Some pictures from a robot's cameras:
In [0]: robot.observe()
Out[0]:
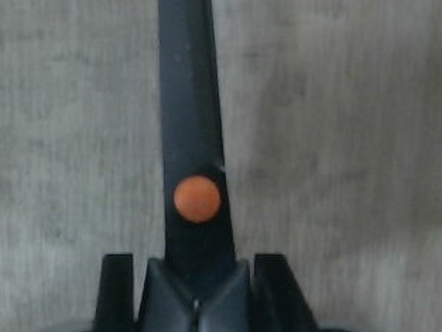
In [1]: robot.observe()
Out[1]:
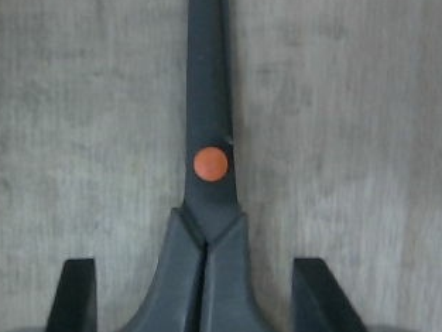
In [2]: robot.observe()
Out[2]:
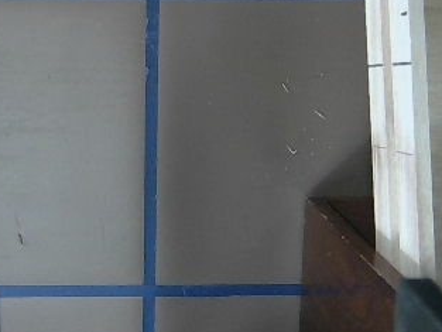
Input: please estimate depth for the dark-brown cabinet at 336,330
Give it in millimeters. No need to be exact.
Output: 469
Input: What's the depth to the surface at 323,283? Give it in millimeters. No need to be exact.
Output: 495
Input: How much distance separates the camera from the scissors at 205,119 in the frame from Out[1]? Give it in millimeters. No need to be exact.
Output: 191
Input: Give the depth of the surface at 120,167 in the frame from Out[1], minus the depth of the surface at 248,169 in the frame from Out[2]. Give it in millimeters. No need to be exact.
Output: -322
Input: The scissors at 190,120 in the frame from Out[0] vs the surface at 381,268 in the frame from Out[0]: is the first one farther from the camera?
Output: no
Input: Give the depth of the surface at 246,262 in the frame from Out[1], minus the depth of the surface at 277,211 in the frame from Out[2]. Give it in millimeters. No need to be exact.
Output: -337
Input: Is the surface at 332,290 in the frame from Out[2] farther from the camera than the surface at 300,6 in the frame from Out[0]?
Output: yes
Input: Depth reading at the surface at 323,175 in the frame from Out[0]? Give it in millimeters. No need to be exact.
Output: 178
